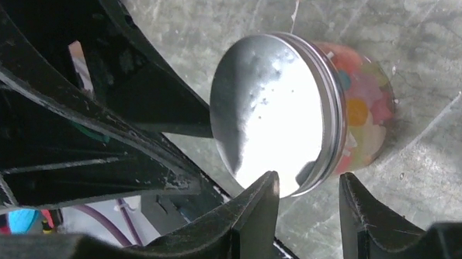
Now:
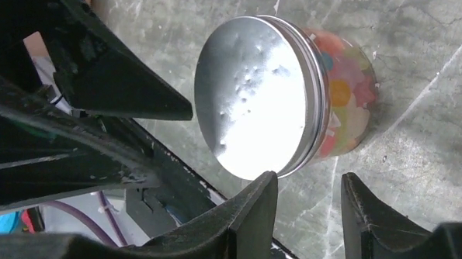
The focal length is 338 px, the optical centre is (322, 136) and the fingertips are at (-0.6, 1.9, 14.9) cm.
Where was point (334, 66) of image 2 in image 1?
[351, 84]
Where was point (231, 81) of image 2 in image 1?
[247, 98]
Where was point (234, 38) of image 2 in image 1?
[251, 55]
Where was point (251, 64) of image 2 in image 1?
[267, 83]
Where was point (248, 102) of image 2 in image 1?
[263, 120]
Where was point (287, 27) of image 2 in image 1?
[305, 46]
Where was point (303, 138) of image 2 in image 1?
[320, 157]
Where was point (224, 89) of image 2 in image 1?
[240, 105]
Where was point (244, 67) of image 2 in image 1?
[261, 85]
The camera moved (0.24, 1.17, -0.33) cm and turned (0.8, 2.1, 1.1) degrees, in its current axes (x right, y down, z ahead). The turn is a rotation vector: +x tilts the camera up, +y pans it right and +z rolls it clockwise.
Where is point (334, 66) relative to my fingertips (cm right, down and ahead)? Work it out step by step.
In image 1: (351, 84)
Lens distortion: small
Corrected for the turn = (351, 84) rotated by (-0.8, -2.1, -1.1) degrees = (338, 89)
Shift in y = 89 - 66 = 23 px
Pixels from centre = 89 - 136 = -47 px
Depth = (focal length * move down - pixels from centre * move ahead) / shift = (338 * 1.17 - (-47) * (-0.33)) / 23 = (395.46 - 15.51) / 23 = 379.95 / 23 = 16.5 cm
Right of the camera = (x - centre x) * depth / focal length = (334 - 322) * 16.5 / 338 = 0.6 cm
Down from the camera = (y - centre y) * depth / focal length = (66 - 136) * 16.5 / 338 = -3.4 cm
Offset = (right, down, depth) - fingertips = (0.6, -3.4, 16.5) - (-0.6, 1.9, 14.9) = (1.2, -5.3, 1.6) cm
Between the fingers? no
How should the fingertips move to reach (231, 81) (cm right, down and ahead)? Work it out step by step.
In image 1: (247, 98)
Lens distortion: small
Corrected for the turn = (247, 98) rotated by (-0.8, -2.1, -1.1) degrees = (233, 104)
Shift in y = 104 - 81 = 23 px
Pixels from centre = 104 - 136 = -32 px
Depth = (focal length * move down - pixels from centre * move ahead) / shift = (338 * 1.17 - (-32) * (-0.33)) / 23 = (395.46 - 10.56) / 23 = 384.9 / 23 = 16.7 cm
Right of the camera = (x - centre x) * depth / focal length = (231 - 322) * 16.7 / 338 = -4.5 cm
Down from the camera = (y - centre y) * depth / focal length = (81 - 136) * 16.7 / 338 = -2.7 cm
Offset = (right, down, depth) - fingertips = (-4.5, -2.7, 16.7) - (-0.6, 1.9, 14.9) = (-3.9, -4.6, 1.8) cm
Between the fingers? no
